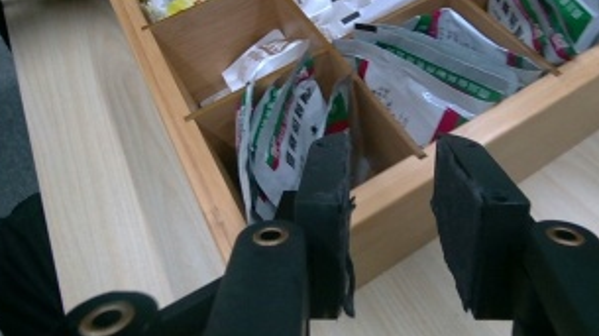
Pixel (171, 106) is 7 centimetres above the table.
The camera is 21 centimetres above the table.
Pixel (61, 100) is 0 centimetres above the table.
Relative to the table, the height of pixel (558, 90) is 7 centimetres.
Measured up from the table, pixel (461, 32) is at 7 centimetres.
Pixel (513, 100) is 7 centimetres above the table.
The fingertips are 12 centimetres off the table.
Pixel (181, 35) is 6 centimetres above the table.
